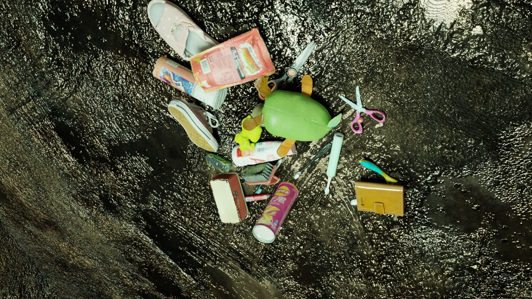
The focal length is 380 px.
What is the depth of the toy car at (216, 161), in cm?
127.5
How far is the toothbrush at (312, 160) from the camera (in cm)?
113.5
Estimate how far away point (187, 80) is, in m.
1.081
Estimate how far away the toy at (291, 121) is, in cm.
99.7
